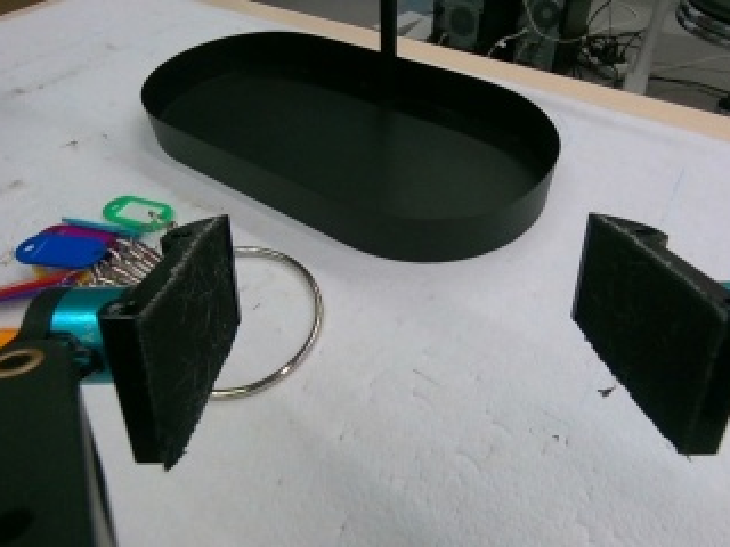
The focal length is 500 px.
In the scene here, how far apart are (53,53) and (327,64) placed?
280 mm

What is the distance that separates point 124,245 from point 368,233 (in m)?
0.127

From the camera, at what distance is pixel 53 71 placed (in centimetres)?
44.0

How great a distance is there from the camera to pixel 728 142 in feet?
1.055

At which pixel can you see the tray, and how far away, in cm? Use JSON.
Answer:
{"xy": [455, 233], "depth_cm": 24.1}

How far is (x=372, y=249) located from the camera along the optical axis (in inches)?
10.19

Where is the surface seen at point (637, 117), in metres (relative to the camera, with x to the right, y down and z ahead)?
(0.193, -0.111, 0.349)

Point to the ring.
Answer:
(277,352)

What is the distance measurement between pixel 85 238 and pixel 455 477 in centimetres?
21.5

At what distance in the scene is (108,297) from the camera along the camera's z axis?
8.3 cm

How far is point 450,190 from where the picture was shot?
0.295m

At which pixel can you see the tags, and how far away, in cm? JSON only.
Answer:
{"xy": [65, 247], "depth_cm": 24.9}

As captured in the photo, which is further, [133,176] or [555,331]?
[133,176]

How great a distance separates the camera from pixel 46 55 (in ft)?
1.525

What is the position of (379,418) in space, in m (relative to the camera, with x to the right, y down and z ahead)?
(0.006, 0.058, 0.199)

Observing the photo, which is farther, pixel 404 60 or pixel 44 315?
pixel 404 60

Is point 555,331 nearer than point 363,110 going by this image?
Yes

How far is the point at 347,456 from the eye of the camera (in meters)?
0.188

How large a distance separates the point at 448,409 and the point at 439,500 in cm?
3.6

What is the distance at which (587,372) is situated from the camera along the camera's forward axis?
209mm
